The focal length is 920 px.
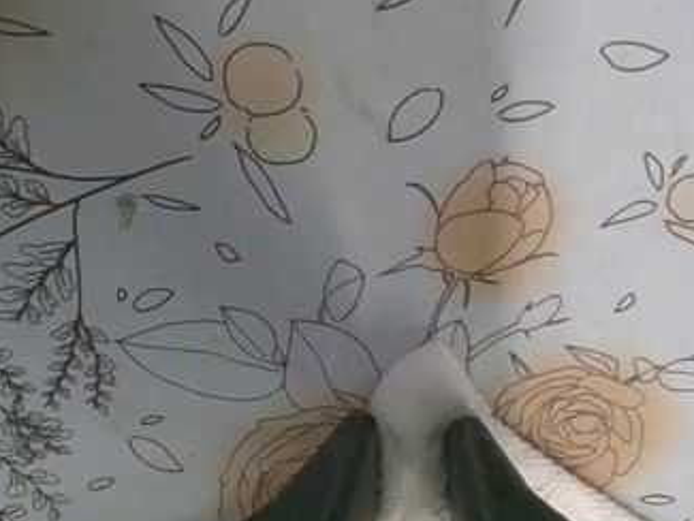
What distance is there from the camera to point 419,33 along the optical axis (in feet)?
0.409

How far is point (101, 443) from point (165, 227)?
1.60 inches

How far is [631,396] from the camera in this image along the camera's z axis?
0.477 ft

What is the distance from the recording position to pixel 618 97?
0.415 ft

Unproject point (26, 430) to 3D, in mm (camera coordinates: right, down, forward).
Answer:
(-52, 28, 153)

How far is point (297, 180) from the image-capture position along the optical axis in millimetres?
134

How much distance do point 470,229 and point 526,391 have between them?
0.098 feet

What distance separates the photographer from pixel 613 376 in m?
0.144

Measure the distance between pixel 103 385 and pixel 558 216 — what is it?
76mm

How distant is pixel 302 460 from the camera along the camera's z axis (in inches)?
6.03

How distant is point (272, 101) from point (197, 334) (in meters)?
0.039

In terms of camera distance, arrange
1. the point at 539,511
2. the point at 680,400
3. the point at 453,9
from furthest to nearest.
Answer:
the point at 680,400 → the point at 453,9 → the point at 539,511

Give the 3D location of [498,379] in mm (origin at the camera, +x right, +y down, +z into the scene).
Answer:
(24, 19, 145)

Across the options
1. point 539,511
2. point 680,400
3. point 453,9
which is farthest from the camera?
point 680,400

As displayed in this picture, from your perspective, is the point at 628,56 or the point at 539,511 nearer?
the point at 539,511

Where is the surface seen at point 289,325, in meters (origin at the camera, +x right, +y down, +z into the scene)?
(-0.009, 0.010, 0.143)

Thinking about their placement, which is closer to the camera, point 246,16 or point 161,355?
point 246,16

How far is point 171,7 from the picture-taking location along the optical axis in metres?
0.125

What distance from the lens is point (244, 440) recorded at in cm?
15.2

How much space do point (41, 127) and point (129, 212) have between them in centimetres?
1.6

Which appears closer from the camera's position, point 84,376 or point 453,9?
point 453,9

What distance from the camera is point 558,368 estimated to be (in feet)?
0.473

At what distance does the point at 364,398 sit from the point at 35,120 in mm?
64
